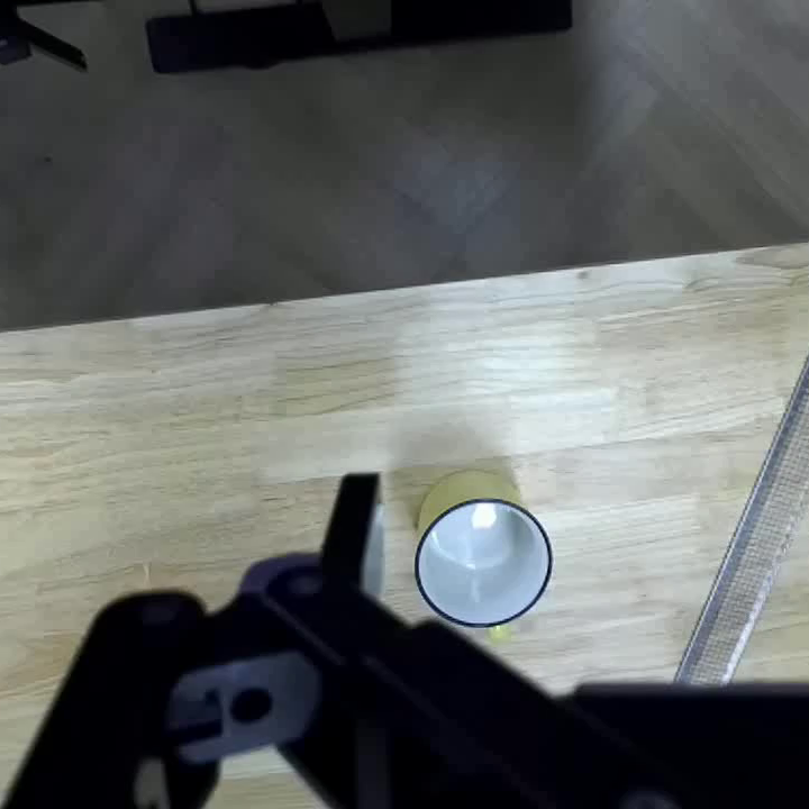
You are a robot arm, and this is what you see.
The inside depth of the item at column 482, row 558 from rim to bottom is 8.2 centimetres.
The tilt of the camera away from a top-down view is 13°.
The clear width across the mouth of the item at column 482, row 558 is 8.7 centimetres.
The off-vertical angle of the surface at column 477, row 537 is 88°.
